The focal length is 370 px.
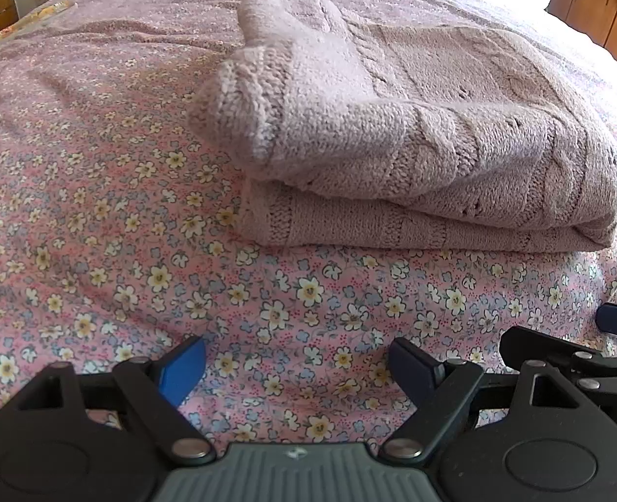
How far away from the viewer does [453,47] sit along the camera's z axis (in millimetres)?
189

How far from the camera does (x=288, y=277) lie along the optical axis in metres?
0.15

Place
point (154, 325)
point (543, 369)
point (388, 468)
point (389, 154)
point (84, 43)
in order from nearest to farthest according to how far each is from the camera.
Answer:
point (388, 468) → point (543, 369) → point (389, 154) → point (154, 325) → point (84, 43)

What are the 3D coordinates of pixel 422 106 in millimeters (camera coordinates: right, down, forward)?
(42, -53, 123)

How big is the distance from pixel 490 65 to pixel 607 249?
13.5cm

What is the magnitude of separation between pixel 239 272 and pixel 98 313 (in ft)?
0.22

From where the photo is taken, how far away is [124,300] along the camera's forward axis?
0.465ft

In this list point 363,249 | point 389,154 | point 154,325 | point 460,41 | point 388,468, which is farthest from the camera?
point 460,41

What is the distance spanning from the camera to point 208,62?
0.809ft

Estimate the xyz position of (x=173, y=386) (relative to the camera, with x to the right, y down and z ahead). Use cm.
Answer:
(-3.9, 4.0, 9.6)

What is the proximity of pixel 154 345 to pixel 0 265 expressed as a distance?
10.1cm

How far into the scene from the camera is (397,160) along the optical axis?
0.12 metres

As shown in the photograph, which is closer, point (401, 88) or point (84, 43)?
point (401, 88)

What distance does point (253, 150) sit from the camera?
4.02 inches

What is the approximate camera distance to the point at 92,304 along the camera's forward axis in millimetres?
139

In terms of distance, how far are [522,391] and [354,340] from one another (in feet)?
0.26

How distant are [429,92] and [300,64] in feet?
0.27

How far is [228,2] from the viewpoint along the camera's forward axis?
0.39m

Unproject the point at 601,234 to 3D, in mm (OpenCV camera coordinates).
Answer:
(157, -10, 148)

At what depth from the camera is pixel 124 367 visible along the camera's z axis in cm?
8.6

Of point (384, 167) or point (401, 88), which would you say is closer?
point (384, 167)

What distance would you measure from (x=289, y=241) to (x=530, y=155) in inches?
4.22

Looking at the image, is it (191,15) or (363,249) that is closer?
(363,249)
